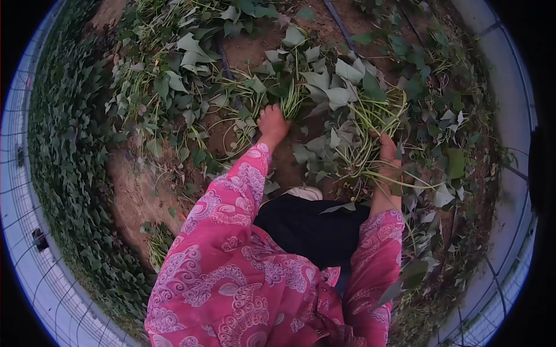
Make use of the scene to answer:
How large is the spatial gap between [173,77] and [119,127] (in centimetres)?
51.4

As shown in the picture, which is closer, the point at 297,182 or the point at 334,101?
the point at 334,101

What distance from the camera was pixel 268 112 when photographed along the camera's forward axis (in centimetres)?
49.3

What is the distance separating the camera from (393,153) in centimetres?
27.4

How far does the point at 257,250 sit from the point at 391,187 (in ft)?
0.96

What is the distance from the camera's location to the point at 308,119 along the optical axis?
58.7 centimetres

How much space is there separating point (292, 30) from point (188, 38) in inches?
12.93

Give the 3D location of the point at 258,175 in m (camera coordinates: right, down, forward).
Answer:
(-0.027, 0.006, 0.366)

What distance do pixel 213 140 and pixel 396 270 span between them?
0.64 meters

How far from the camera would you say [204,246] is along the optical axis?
6.73 inches

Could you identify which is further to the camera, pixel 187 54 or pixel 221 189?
pixel 187 54

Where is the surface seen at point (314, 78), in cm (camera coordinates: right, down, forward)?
(10.6, -23.1, 38.6)

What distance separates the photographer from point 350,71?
1.109ft

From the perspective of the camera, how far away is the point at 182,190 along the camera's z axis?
0.55 m

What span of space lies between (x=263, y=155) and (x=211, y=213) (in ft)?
0.63

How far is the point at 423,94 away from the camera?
389 millimetres

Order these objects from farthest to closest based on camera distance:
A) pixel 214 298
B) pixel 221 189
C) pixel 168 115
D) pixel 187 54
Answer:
pixel 168 115 → pixel 187 54 → pixel 221 189 → pixel 214 298

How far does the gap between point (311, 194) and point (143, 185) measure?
2.779 feet

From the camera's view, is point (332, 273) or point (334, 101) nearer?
point (334, 101)

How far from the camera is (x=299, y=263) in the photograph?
0.819 ft

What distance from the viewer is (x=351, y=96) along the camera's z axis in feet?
1.09

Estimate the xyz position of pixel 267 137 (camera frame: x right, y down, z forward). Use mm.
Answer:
(-10, -88, 451)

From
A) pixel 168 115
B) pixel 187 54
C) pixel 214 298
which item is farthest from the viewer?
pixel 168 115
